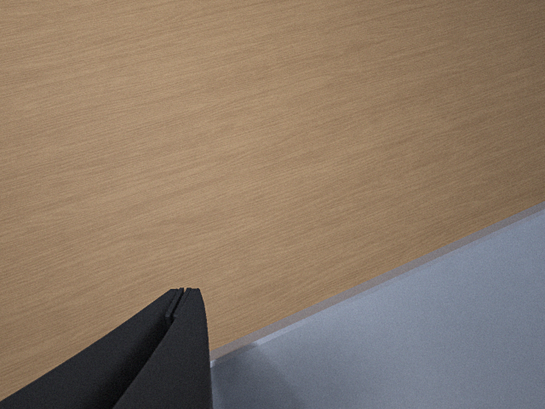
In this image, is point (335, 117) over 20 inches away from the camera? -> yep
How far from point (497, 18) is point (40, 131)? -> 61.3 inches
What distance separates point (285, 251) from the camera? -> 29.9 inches
Between point (497, 18) and point (300, 95), which is nearer the lens? -> point (300, 95)
Any idea how far point (311, 95) is from point (300, 95)? -> 1.4 inches
